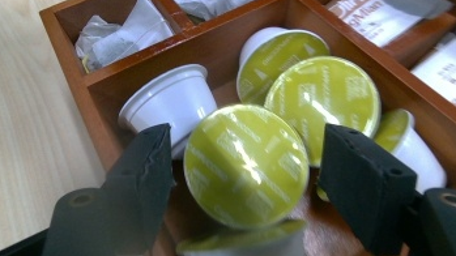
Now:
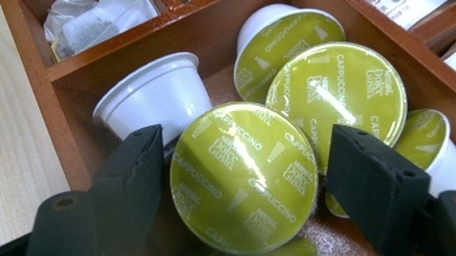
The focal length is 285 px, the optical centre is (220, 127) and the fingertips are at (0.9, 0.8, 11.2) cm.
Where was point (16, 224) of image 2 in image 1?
[44, 216]
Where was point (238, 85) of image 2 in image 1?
[240, 93]
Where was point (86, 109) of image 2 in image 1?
[112, 110]
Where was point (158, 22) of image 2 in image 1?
[174, 40]
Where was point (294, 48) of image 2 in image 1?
[287, 62]
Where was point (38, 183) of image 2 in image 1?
[63, 180]
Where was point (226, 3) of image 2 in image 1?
[230, 25]
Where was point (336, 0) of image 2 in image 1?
[321, 23]
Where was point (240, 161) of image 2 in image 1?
[243, 150]
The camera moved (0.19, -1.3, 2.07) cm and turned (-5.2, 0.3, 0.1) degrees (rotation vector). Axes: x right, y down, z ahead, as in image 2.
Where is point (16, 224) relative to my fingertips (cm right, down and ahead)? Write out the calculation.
In image 1: (44, 216)
Lens distortion: small
Without the rotation = (44, 216) rotated by (5.2, -0.3, -0.1) degrees = (46, 189)
Disparity in y = 189 - 224 = -35 px
Pixels from centre = 189 - 127 = 62 px
Depth = (focal length * move down - pixels from centre * move ahead) / disparity = (285 * (-1.3) - 62 * 2.07) / (-35) = (-370.5 - 128.34) / (-35) = -498.84 / (-35) = 14.3 cm
Right of the camera: about -10.4 cm
Down from the camera: about 4.9 cm
From the fingertips = (right, down, depth) - fingertips = (-10.4, 4.9, 14.3) - (0.9, 0.8, 11.2) = (-11.3, 4.1, 3.1) cm
Between the fingers? no
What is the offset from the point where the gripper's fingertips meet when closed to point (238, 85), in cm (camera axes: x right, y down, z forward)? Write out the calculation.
In image 1: (240, 93)
Lens distortion: small
Without the rotation = (240, 93) rotated by (5.2, -0.3, -0.1) degrees = (239, 66)
Disparity in y = 66 - 85 = -19 px
Pixels from centre = 66 - 127 = -61 px
Depth = (focal length * move down - pixels from centre * move ahead) / disparity = (285 * (-1.3) - (-61) * 2.07) / (-19) = (-370.5 - (-126.27)) / (-19) = -244.23 / (-19) = 12.9 cm
Right of the camera = (x - centre x) * depth / focal length = (238 - 220) * 12.9 / 285 = 0.8 cm
Down from the camera = (y - centre y) * depth / focal length = (85 - 127) * 12.9 / 285 = -1.9 cm
From the fingertips = (right, down, depth) - fingertips = (0.8, -1.9, 12.9) - (0.9, 0.8, 11.2) = (-0.1, -2.7, 1.7) cm
Between the fingers? no
